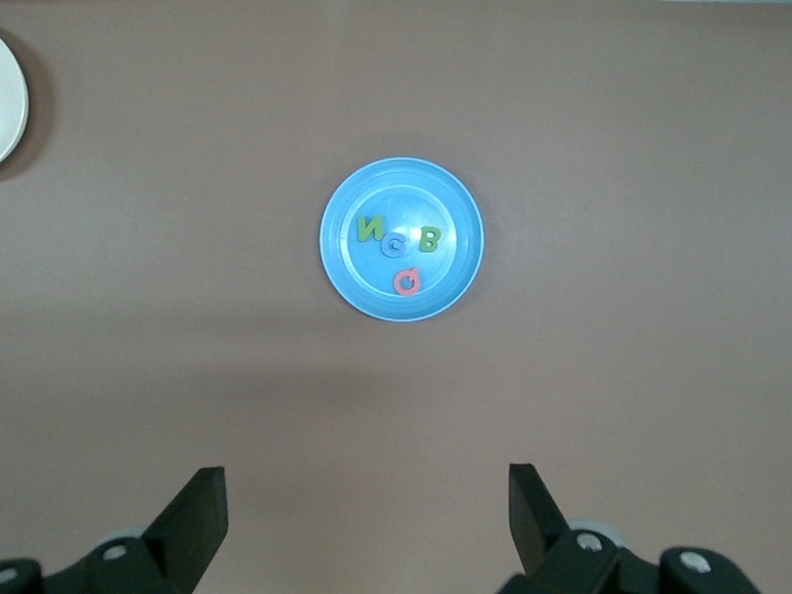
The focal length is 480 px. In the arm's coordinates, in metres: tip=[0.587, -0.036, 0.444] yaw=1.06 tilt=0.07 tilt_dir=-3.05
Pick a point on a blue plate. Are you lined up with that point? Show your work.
Blue plate: at (345, 267)
Going straight down, the gripper lands at: (402, 326)
Offset right in the image ~ -0.068 m
Offset up in the image ~ 0.076 m
Image right, in the arm's axes = (cos(yaw), sin(yaw)) = (cos(1.06), sin(1.06)) = (0.489, 0.872)
Image up, in the arm's axes = (-sin(yaw), cos(yaw)) = (-0.872, 0.489)
Move = offset right * image right + offset up * image up = -0.068 * (0.489, 0.872) + 0.076 * (-0.872, 0.489) = (-0.100, -0.022) m
New position = tip + move = (0.587, -0.036) + (-0.100, -0.022) = (0.487, -0.058) m
Length of the move = sqrt((-0.100)**2 + (-0.022)**2) = 0.102 m
Lined up (within 0.02 m)? 0.102 >= 0.02, so no
